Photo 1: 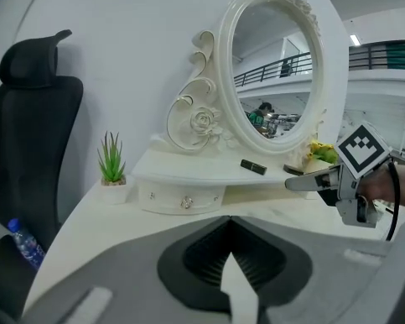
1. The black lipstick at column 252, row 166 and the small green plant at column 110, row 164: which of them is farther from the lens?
the black lipstick
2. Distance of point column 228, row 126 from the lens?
around 13.2 in
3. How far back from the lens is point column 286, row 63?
around 114.4 in
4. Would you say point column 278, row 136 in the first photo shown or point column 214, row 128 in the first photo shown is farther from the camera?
point column 278, row 136 in the first photo shown
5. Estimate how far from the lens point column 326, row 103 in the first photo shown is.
around 15.1 in
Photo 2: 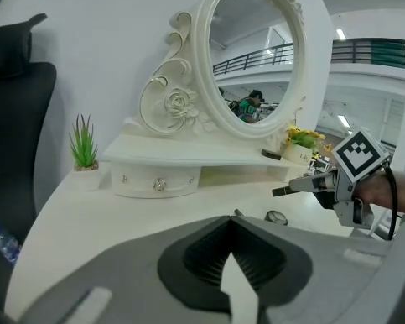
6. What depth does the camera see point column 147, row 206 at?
around 8.8 in
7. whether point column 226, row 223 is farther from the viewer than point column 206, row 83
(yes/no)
no
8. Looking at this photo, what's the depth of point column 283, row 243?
around 2.2 in
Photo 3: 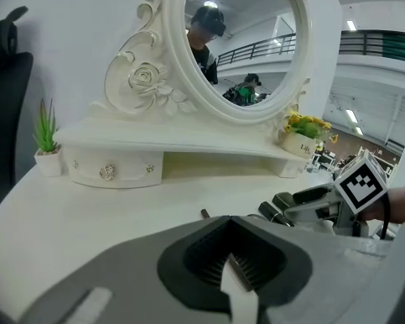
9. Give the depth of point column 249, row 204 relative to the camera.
around 9.5 in
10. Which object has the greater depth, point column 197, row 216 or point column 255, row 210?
point column 255, row 210
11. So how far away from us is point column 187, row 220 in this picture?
around 7.4 in
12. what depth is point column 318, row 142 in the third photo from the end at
around 15.4 in
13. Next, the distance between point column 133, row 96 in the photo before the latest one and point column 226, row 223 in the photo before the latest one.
around 14.1 in
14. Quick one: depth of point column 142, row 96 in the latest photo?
around 9.8 in
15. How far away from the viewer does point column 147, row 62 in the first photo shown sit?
around 11.3 in
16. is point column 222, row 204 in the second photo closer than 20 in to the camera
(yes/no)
yes
